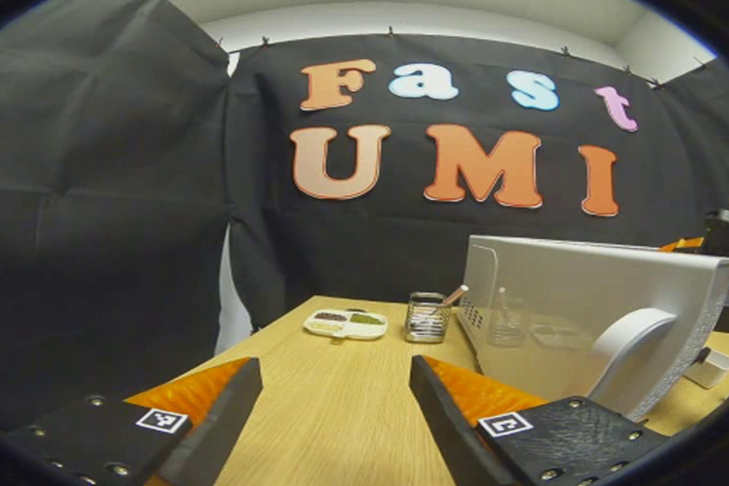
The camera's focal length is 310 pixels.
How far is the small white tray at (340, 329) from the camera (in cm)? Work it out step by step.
True size ≈ 16.9 cm
Edge pixels: (305, 321), (387, 328)
Size in pixels = sqrt((387 - 305)^2 + (328 - 321)^2) = 82 px
Depth = focal length * true size / size in pixels = 310 * 16.9 / 82 = 63.9 cm
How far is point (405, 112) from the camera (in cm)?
90.3
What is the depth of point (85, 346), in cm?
54.3
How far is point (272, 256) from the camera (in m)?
1.120
